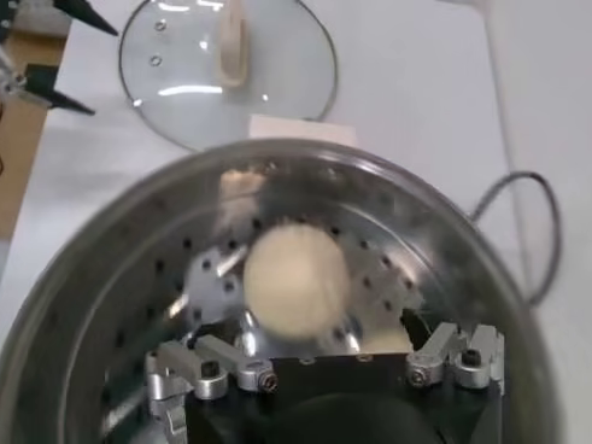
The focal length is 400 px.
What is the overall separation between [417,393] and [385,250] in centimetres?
17.5

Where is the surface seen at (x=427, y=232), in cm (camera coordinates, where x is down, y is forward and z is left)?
(0.7, 27.7, -9.2)

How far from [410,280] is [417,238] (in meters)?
0.04

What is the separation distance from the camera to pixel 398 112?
0.54 metres

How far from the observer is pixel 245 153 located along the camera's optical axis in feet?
0.83

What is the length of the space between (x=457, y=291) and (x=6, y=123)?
4.683 ft

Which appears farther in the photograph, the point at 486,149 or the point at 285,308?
the point at 486,149

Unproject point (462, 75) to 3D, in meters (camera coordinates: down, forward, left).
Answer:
(-0.213, 0.577, -0.243)

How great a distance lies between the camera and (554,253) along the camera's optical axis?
0.47 metres

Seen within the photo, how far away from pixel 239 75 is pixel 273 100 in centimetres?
5.4

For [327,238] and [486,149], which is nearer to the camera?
[327,238]

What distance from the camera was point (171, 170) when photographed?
0.24 meters

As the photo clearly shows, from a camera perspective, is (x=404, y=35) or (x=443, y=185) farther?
(x=404, y=35)

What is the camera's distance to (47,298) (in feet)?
0.69

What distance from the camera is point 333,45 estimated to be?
0.54 meters

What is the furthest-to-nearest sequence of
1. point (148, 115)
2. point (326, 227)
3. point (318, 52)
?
point (318, 52) > point (148, 115) > point (326, 227)

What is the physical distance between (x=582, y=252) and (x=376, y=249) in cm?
36.3

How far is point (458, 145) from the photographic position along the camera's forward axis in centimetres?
53.9

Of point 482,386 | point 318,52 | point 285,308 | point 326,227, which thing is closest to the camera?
point 482,386

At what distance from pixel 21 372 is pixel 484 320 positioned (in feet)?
0.89

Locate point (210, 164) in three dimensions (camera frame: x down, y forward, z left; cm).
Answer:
(-3.6, 24.9, 5.3)

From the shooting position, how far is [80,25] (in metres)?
0.52

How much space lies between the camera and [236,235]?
0.30 metres
